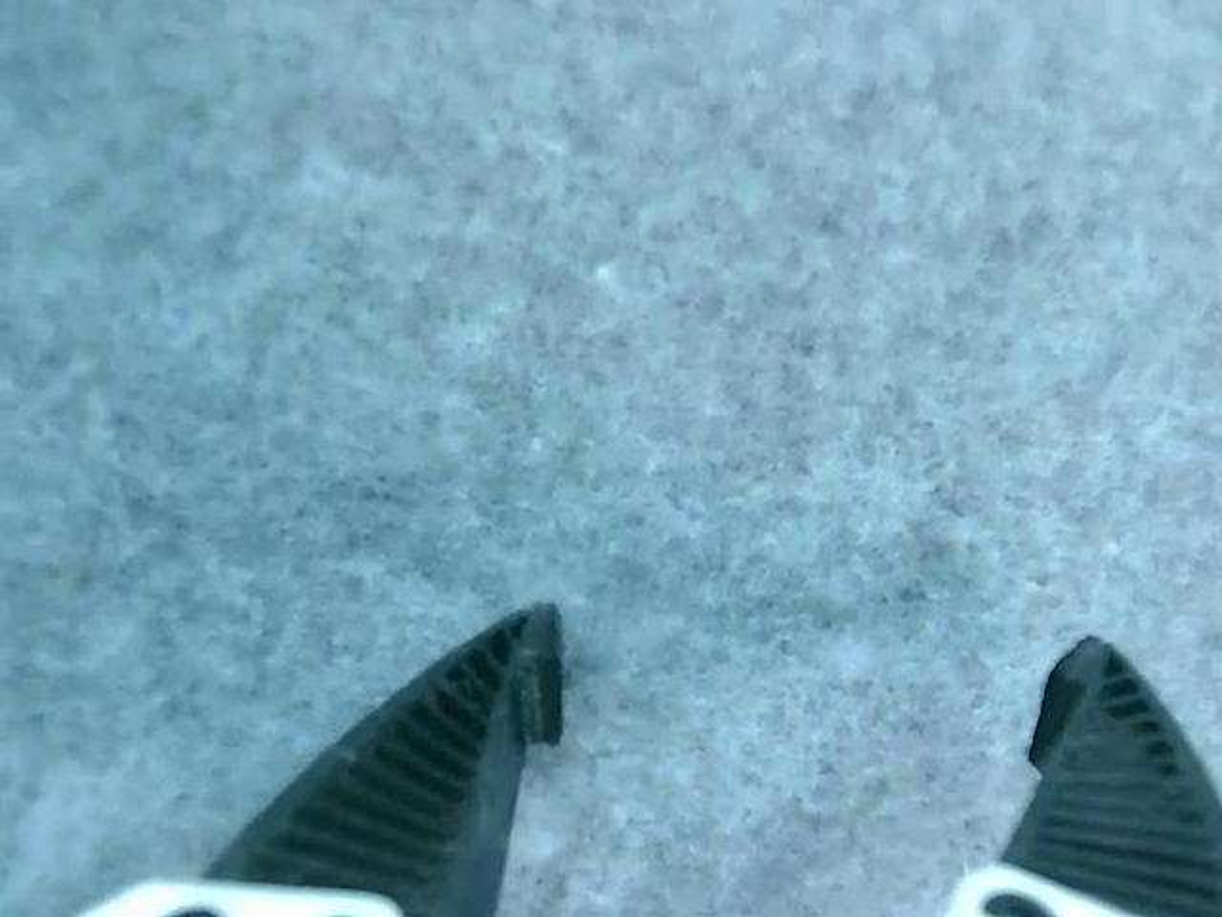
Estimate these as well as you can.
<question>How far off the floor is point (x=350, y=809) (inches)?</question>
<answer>1.3 in</answer>
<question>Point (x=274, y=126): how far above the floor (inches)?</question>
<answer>0.0 in</answer>
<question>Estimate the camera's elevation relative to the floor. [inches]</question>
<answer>4.6 in</answer>
